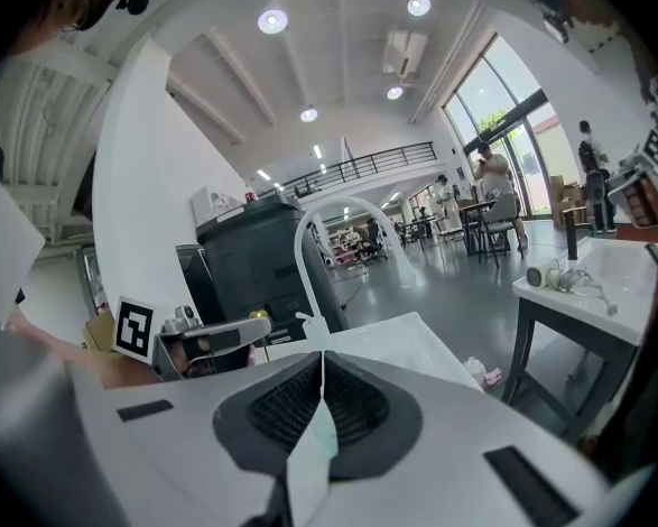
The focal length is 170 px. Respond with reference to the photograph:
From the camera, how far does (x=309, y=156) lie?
5.121 metres

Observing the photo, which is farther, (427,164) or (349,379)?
(427,164)

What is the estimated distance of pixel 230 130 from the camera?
13.530 feet

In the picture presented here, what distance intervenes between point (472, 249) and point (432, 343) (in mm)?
2831

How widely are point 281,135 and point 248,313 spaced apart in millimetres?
6030

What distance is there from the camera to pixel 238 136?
14.441 ft

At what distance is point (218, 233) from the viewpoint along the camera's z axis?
66.5 cm

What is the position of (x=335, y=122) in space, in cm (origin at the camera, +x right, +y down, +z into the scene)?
(23.8, -469.3, 470.4)

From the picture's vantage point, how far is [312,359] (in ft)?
0.304

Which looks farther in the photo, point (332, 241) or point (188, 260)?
point (332, 241)

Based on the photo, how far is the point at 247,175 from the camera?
16.664 feet

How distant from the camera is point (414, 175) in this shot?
16.905 feet

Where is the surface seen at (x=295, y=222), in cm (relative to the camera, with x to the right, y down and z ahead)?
(-15.1, -18.4, 73.9)

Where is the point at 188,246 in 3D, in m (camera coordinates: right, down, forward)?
(-0.883, -0.114, 0.882)

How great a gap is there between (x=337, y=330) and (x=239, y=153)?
21.061 ft

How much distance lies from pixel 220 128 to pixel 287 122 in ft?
7.071

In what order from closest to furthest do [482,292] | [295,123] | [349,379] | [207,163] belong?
[349,379] → [482,292] → [207,163] → [295,123]

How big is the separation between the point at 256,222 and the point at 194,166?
7.260 feet

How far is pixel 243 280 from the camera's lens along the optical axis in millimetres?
701

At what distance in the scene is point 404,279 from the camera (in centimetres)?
26.9

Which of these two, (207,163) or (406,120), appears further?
(406,120)

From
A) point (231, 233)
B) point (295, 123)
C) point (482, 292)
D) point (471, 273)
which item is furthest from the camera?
point (295, 123)

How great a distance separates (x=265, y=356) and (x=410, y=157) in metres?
6.926
